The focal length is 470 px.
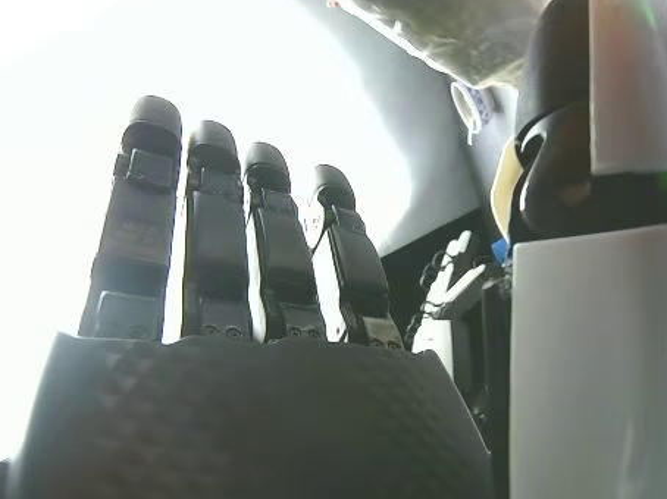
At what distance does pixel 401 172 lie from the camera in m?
0.505

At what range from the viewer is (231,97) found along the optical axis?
1.416 feet

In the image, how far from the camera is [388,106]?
18.19 inches

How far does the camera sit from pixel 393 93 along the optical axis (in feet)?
1.496

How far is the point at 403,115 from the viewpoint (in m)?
0.469
